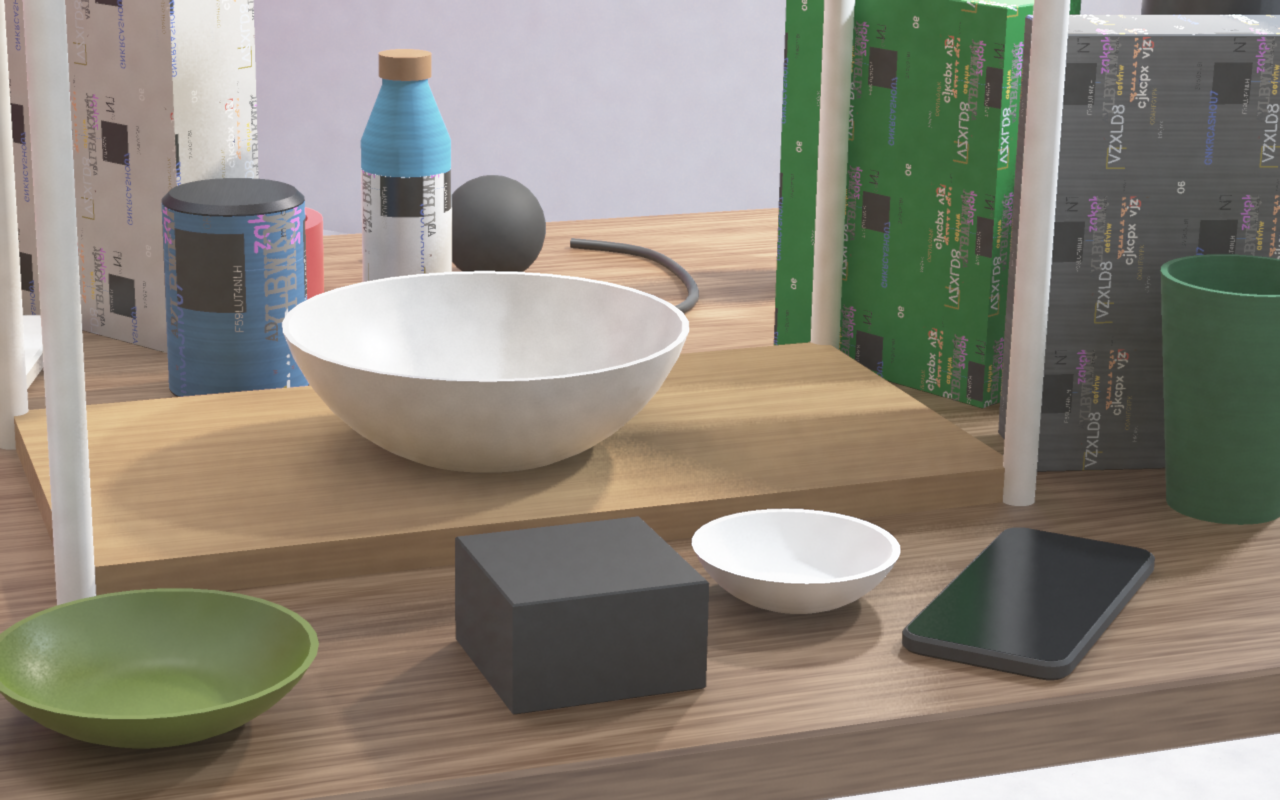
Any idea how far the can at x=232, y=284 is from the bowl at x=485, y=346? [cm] The 3D distance between the can at x=232, y=284 and the bowl at x=485, y=346 comes to 13 cm.
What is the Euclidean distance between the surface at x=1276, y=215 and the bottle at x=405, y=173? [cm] distance from the surface at x=1276, y=215 to the bottle at x=405, y=173 is roughly 48 cm
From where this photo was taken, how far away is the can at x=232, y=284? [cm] The z-distance from the camera to the can at x=232, y=284 is 125 cm.
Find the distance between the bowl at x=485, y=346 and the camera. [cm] From the viewpoint of this photo, the bowl at x=485, y=346 is 124 cm away.
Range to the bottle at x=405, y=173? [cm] The depth of the bottle at x=405, y=173 is 138 cm.
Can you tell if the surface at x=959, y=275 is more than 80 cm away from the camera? Yes
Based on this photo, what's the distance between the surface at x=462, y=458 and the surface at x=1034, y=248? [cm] The vector from the surface at x=462, y=458 to the surface at x=1034, y=248 has a length of 28 cm.
